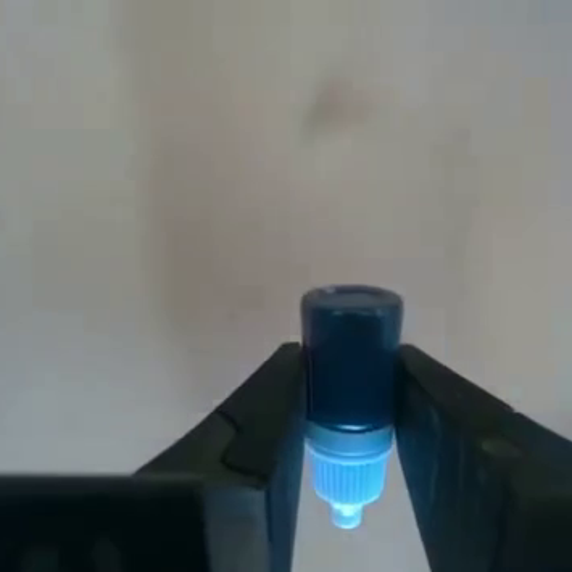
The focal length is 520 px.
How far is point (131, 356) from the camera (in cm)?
14.2
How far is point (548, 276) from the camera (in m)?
0.17
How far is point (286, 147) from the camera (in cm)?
14.2
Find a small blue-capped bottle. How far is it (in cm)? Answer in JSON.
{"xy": [348, 313], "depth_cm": 9.2}
